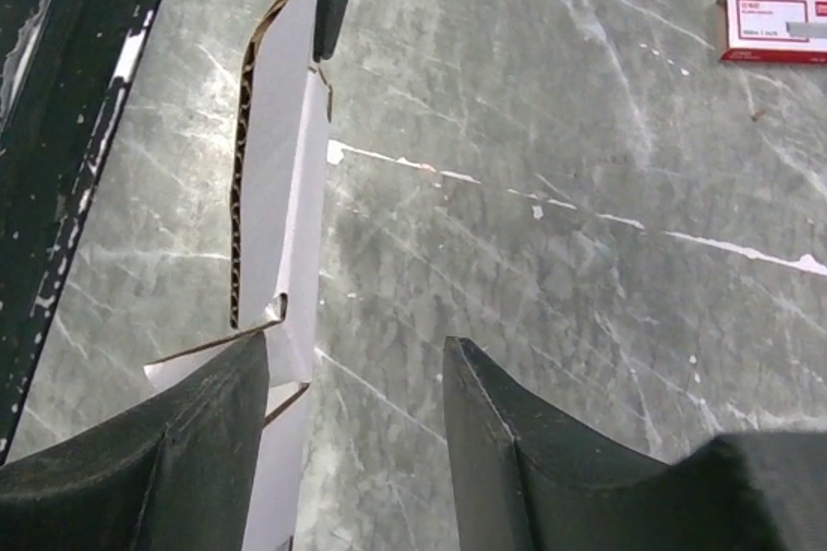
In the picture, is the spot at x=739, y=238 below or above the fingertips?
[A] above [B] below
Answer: [A] above
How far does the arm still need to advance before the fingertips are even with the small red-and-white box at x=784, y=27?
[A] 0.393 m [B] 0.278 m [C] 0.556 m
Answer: [B] 0.278 m
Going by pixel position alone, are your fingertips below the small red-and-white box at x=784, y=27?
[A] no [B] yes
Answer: [B] yes
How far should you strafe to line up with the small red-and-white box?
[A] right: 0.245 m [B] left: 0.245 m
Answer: [A] right: 0.245 m
